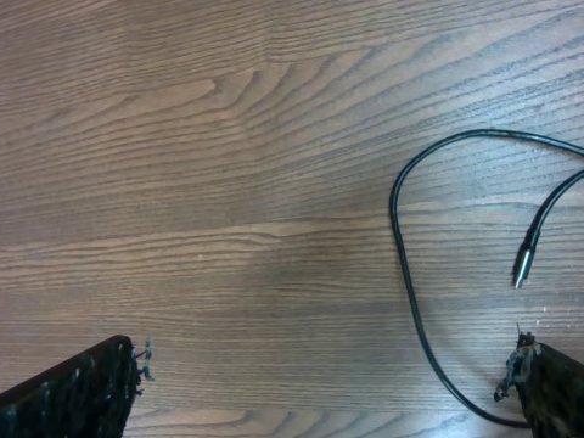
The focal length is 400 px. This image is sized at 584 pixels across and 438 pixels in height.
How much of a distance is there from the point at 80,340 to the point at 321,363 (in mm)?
239

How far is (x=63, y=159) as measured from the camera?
0.387m

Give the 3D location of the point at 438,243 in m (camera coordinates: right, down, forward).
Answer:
(0.109, 0.019, 0.285)

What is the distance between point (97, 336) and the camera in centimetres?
39.3

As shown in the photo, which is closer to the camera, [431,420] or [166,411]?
[431,420]

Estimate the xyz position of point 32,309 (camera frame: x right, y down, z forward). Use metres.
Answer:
(-0.255, 0.090, 0.416)

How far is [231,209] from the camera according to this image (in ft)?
1.105

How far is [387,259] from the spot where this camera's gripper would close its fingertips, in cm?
21.4

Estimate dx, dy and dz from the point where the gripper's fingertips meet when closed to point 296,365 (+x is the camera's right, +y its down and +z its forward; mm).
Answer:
(-5, 88, 236)

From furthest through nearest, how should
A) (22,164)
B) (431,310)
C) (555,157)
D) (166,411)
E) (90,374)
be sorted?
1. (22,164)
2. (166,411)
3. (431,310)
4. (555,157)
5. (90,374)

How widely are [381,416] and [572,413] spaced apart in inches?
10.63

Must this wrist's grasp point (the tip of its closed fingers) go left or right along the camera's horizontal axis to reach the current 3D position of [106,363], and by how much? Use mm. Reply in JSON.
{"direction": "left", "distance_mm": 48}

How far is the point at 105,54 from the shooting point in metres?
0.364

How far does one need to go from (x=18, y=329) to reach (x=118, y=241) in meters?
0.155

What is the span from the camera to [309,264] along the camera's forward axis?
1.046 feet

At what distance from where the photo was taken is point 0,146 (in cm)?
41.0

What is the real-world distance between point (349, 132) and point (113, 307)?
0.884 ft

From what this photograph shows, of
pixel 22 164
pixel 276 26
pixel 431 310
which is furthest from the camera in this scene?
pixel 22 164

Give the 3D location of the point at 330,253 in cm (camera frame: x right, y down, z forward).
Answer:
(3.1, 2.7, 31.3)

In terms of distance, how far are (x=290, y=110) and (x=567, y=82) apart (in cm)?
19.8

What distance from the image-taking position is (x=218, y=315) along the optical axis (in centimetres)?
35.0

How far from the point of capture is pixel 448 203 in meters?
0.281

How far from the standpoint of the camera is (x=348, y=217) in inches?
12.02

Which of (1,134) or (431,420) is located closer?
(431,420)

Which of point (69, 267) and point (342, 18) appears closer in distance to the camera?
point (342, 18)

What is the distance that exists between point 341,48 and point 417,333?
0.226m

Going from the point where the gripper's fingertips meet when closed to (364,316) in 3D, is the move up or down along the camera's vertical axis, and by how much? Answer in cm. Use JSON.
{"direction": "down", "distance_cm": 4.3}
